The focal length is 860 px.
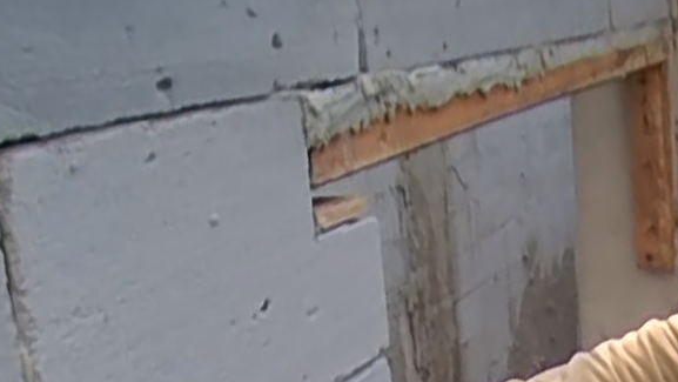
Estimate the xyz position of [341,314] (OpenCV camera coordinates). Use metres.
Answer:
(0.002, 0.082, 0.573)

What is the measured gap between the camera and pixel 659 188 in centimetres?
135.1

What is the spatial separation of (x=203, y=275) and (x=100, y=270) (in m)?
0.075

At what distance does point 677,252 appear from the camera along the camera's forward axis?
4.494 feet

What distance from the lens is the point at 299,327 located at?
0.536 meters

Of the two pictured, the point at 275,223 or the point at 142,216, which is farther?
the point at 275,223

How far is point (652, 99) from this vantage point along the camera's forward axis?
1320 millimetres

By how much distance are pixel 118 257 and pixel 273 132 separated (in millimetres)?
137

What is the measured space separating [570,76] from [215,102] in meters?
0.617

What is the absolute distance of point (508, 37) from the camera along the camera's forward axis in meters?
0.797

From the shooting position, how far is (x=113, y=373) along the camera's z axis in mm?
416

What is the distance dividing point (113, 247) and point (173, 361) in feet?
0.251

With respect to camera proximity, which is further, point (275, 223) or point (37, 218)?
point (275, 223)

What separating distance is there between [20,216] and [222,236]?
0.430 ft

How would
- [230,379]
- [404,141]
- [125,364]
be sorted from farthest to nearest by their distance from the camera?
[404,141] > [230,379] > [125,364]

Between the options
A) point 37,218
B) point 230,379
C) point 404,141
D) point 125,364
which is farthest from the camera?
point 404,141

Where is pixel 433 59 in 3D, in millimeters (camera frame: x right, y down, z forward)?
(74, -103, 676)

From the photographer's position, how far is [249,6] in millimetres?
486

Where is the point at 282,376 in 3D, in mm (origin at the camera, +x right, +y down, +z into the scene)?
(-34, 113, 526)

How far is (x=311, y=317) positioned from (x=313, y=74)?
0.504 ft

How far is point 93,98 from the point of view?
1.317 feet

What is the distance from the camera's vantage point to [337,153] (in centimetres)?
57.4

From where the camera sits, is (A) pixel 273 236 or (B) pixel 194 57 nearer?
(B) pixel 194 57
